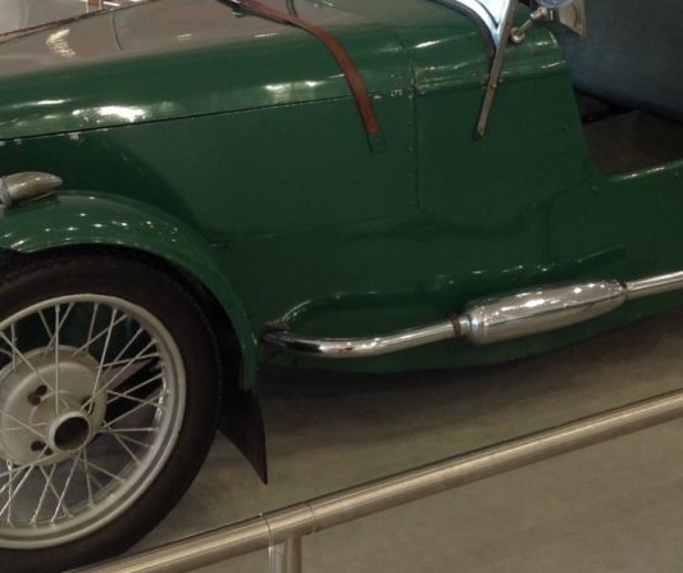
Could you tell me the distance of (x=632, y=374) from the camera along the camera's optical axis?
334 centimetres

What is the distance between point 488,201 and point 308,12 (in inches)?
23.7

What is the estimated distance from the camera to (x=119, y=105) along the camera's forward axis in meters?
2.58

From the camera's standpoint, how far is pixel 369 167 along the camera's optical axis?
2776 mm

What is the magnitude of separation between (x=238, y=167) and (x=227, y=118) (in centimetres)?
10

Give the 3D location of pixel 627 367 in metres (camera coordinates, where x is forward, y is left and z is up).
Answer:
(3.39, -0.74, -0.21)

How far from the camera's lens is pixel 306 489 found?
2879 millimetres

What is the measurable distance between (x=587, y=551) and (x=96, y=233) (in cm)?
119

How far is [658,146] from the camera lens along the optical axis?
3.41 meters

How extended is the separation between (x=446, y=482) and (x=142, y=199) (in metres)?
0.89

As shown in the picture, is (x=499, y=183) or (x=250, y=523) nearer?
(x=250, y=523)

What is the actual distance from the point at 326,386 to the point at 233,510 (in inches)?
21.0

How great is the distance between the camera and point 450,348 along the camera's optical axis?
2976 mm

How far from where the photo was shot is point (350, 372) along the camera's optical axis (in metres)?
3.18

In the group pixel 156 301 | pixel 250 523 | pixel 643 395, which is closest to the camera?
pixel 250 523

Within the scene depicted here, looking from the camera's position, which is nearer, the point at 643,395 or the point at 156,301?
the point at 156,301

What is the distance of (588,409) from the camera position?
3.18m

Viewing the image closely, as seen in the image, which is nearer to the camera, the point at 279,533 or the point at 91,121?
the point at 279,533

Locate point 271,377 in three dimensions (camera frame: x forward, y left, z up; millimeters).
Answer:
(3314, 177, -228)

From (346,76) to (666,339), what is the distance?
1.33 m

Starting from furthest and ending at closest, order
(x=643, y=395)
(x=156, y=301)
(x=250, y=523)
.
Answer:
(x=643, y=395), (x=156, y=301), (x=250, y=523)

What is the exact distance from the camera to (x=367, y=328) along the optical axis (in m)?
2.90

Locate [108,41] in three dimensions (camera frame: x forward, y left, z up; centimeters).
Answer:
(281, 51, 53)
